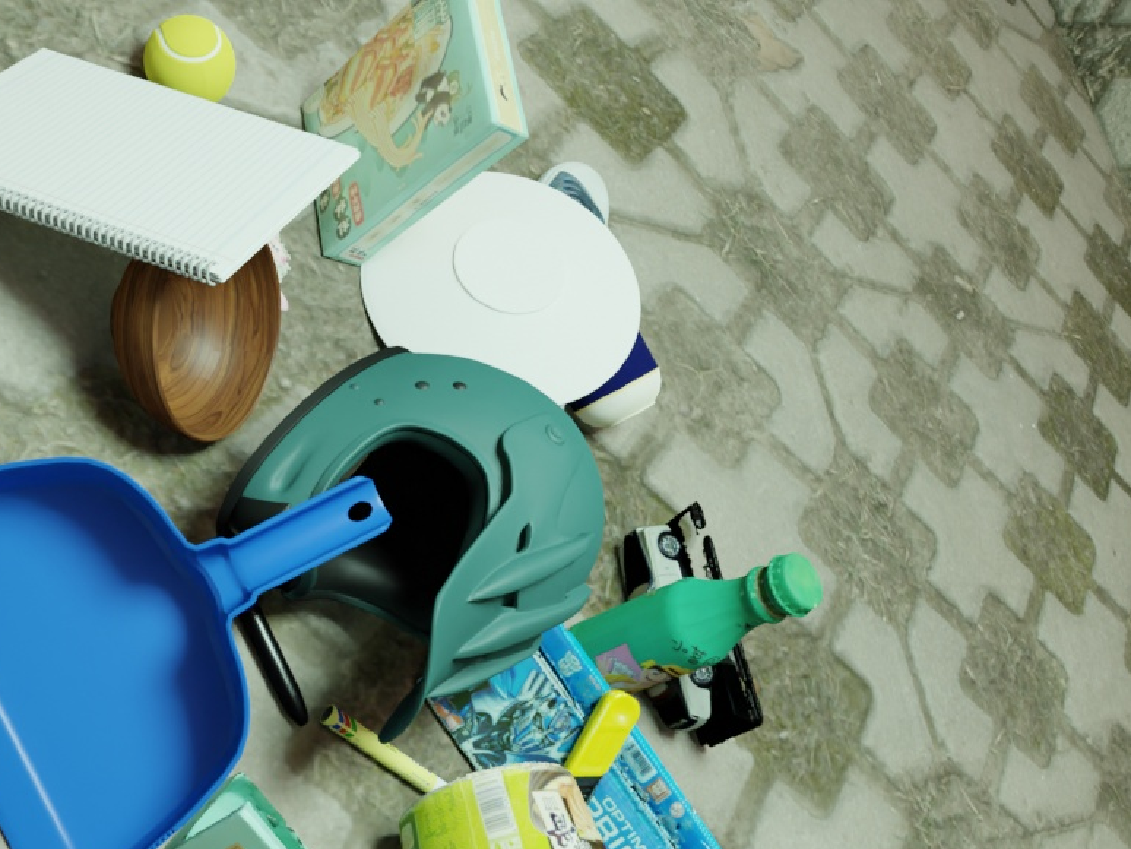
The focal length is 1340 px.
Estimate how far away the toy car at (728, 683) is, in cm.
109.8
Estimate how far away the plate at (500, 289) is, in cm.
106.3
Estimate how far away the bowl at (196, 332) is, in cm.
86.2
